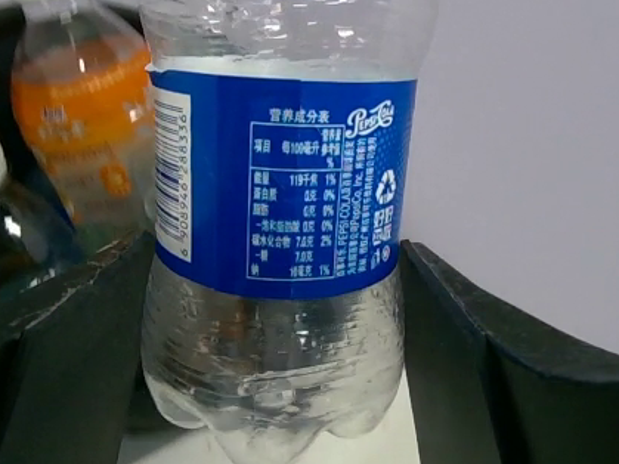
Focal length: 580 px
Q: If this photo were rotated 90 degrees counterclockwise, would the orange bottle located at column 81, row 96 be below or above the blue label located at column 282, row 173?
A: below
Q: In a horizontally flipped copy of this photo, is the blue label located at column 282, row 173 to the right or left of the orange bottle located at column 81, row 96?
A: left
